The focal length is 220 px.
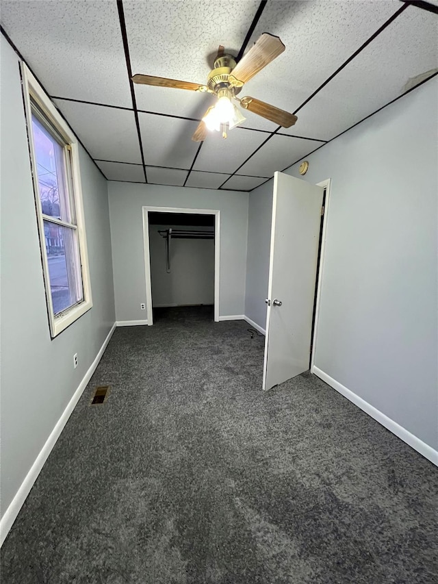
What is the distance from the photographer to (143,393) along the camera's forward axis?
2162 millimetres

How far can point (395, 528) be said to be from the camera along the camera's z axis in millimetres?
1133

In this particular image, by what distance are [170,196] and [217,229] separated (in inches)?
38.6

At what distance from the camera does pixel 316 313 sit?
2.48 meters

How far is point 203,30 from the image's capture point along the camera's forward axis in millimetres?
1116

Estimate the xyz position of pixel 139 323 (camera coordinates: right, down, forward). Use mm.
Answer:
(-1463, 582, 4102)

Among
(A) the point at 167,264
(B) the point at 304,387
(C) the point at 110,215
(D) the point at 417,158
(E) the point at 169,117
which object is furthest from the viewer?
(A) the point at 167,264

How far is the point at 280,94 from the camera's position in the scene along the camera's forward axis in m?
1.60

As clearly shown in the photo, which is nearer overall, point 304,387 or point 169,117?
point 169,117

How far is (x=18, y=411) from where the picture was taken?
1.19 meters

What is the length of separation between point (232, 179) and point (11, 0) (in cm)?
271

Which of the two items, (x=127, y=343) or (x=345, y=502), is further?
(x=127, y=343)

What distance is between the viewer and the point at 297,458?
151 cm

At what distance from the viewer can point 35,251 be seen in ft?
4.61

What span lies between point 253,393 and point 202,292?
3735 millimetres

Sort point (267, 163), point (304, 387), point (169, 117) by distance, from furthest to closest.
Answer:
point (267, 163)
point (304, 387)
point (169, 117)

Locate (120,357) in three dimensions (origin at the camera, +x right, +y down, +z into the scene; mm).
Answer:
(-1261, 843, 2846)

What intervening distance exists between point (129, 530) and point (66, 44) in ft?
8.39

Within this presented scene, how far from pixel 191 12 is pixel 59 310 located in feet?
6.85

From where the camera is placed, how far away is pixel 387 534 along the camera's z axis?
3.63ft

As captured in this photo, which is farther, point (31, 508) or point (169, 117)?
point (169, 117)

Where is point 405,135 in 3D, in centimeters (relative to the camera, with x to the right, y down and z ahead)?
(133, -112, 158)

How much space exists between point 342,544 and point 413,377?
1125 millimetres
